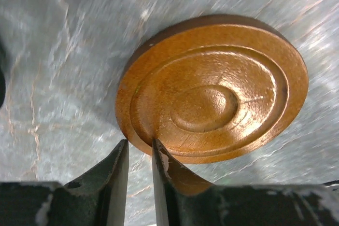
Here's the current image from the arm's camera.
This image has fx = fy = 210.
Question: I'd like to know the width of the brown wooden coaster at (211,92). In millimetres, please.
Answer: Approx. 103 millimetres

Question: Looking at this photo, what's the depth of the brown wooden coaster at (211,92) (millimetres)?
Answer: Approx. 121 millimetres

